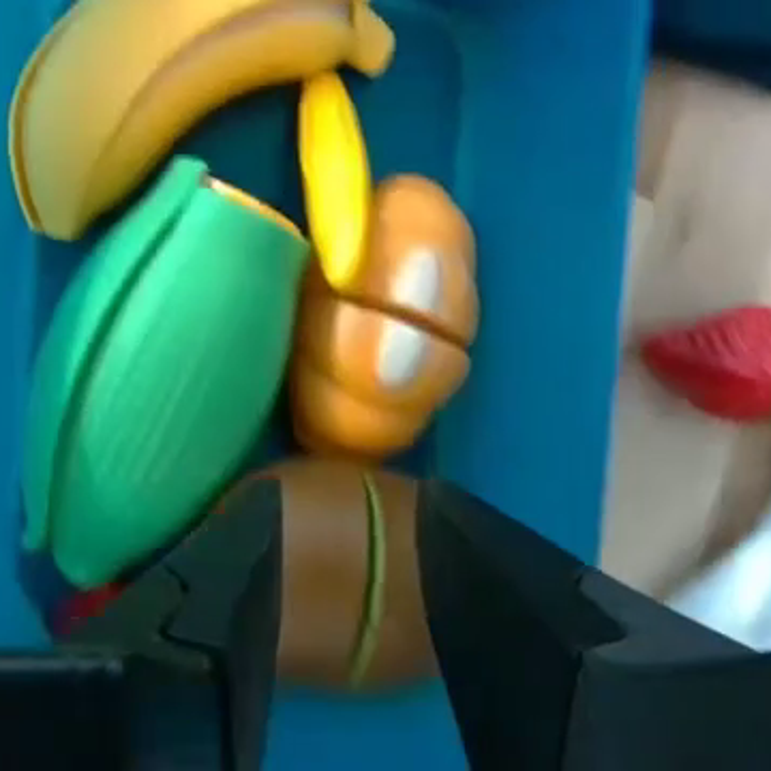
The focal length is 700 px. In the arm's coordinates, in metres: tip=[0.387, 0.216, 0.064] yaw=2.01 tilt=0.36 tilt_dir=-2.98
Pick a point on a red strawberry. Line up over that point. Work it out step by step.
Red strawberry: at (737, 363)
Going straight down, the gripper lands at: (328, 483)
Offset right in the image ≈ 0.106 m
Offset up in the image ≈ 0.026 m
Image right, in the arm's axes = (cos(yaw), sin(yaw)) = (cos(2.01), sin(2.01)) = (-0.425, 0.905)
Image up, in the arm's axes = (-sin(yaw), cos(yaw)) = (-0.905, -0.425)
Move = offset right · image right + offset up · image up = 0.106 · (-0.425, 0.905) + 0.026 · (-0.905, -0.425) = (-0.069, 0.085) m
New position = tip + move = (0.387, 0.216) + (-0.069, 0.085) = (0.318, 0.301) m
Length of the move = √((-0.069)² + 0.085²) = 0.109 m
Lined up already (within 0.02 m)? 0.109 ≥ 0.02, so no
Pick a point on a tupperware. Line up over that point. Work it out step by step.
Tupperware: at (500, 103)
Going straight down, the gripper lands at: (328, 483)
Offset right in the image ≈ 0.047 m
Offset up in the image ≈ 0.090 m
Image right, in the arm's axes = (cos(yaw), sin(yaw)) = (cos(2.01), sin(2.01)) = (-0.425, 0.905)
Image up, in the arm's axes = (-sin(yaw), cos(yaw)) = (-0.905, -0.425)
Move = offset right · image right + offset up · image up = 0.047 · (-0.425, 0.905) + 0.090 · (-0.905, -0.425) = (-0.101, 0.004) m
New position = tip + move = (0.387, 0.216) + (-0.101, 0.004) = (0.286, 0.220) m
Length of the move = √((-0.101)² + 0.004²) = 0.101 m
Lined up already (within 0.02 m)? 0.101 ≥ 0.02, so no
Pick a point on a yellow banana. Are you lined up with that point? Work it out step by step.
Yellow banana: at (333, 157)
Going straight down, the gripper lands at: (328, 483)
Offset right in the image ≈ 0.003 m
Offset up in the image ≈ 0.073 m
Image right, in the arm's axes = (cos(yaw), sin(yaw)) = (cos(2.01), sin(2.01)) = (-0.425, 0.905)
Image up, in the arm's axes = (-sin(yaw), cos(yaw)) = (-0.905, -0.425)
Move = offset right · image right + offset up · image up = 0.003 · (-0.425, 0.905) + 0.073 · (-0.905, -0.425) = (-0.067, -0.028) m
New position = tip + move = (0.387, 0.216) + (-0.067, -0.028) = (0.320, 0.188) m
Length of the move = √((-0.067)² + (-0.028)²) = 0.073 m
Lined up (within 0.02 m)? 0.073 ≥ 0.02, so no
